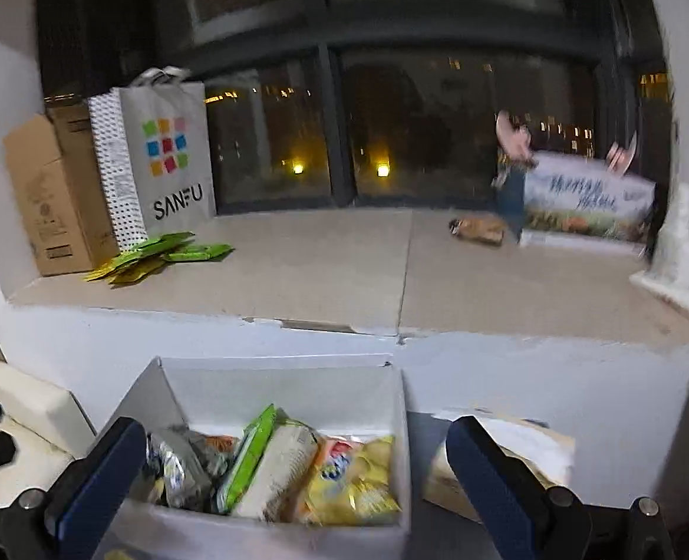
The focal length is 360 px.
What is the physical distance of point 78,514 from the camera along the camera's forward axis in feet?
0.16

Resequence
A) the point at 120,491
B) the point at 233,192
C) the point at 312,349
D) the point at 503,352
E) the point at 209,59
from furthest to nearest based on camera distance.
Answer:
the point at 233,192, the point at 209,59, the point at 312,349, the point at 503,352, the point at 120,491

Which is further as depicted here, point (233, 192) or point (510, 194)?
point (233, 192)

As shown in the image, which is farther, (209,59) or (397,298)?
(209,59)

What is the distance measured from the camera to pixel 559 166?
543 millimetres

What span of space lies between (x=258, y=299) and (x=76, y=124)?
23.38 inches

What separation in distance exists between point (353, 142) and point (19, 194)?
2.781 ft

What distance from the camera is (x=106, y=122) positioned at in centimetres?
61.0

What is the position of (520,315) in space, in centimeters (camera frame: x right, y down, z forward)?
(22.0, 3.9, 41.2)

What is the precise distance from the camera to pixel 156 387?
380mm

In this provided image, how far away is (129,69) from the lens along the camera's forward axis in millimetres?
916

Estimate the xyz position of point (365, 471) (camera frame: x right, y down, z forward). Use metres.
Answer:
(0.022, 0.163, 0.280)

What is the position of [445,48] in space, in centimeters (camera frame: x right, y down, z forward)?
(25.6, -55.0, 71.0)

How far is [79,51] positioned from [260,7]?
23.33 inches

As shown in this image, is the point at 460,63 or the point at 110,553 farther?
the point at 460,63

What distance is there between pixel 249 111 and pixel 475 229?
0.65 metres

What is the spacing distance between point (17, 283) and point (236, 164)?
682 mm

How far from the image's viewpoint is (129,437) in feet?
0.27

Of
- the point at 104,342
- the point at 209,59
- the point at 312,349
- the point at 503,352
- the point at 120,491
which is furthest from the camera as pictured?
the point at 209,59

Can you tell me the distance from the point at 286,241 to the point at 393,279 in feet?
0.88

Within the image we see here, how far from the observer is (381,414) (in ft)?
1.31

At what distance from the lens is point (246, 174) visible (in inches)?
37.85

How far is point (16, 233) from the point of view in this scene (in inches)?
24.46
